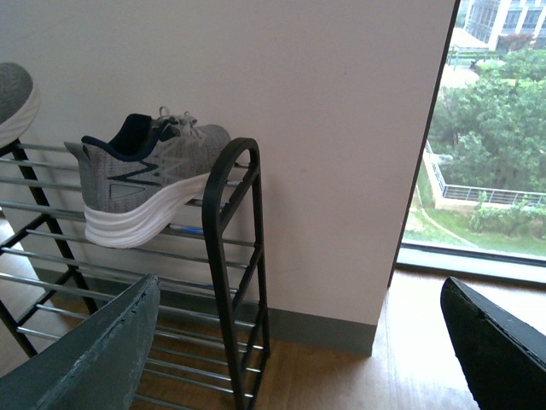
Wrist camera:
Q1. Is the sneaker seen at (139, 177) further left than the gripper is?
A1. Yes.

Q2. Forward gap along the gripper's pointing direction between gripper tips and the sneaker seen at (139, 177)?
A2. 0.258 metres.

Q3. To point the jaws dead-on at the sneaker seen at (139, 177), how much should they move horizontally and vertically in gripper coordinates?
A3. Left by 0.154 metres; down by 0.084 metres.

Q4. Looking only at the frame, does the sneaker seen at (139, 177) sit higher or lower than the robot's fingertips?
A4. Higher.

